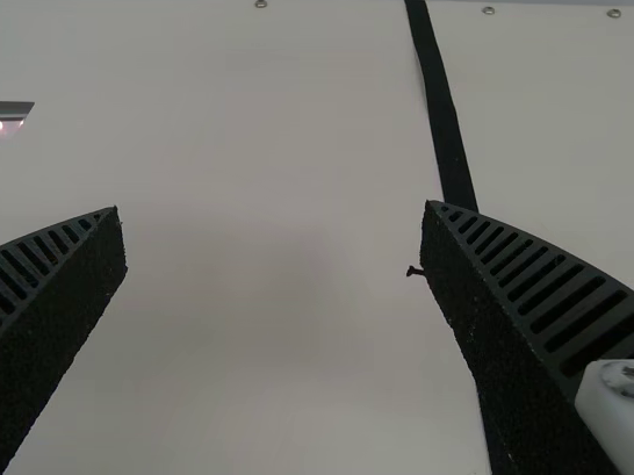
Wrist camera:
1. Tell me the distance between the camera and the black strip at (439,94). I need it in inches. Digits only.
16.5
2. Tell me the distance between the camera and the spot at (455,29). I need it in inches. Digits only.
18.9
3. Tell me the distance between the camera and the spot at (602,191). I need it in inches. Digits only.
14.2
4. Tell me the distance between the camera and the spot at (175,119). I need it in inches. Digits only.
15.4
5. Tell me the distance between the camera and the spot at (181,203). I need it in inches. Digits only.
13.3
6. Tell me the distance between the camera and the spot at (49,301). I need it in inches. Digits only.
3.4
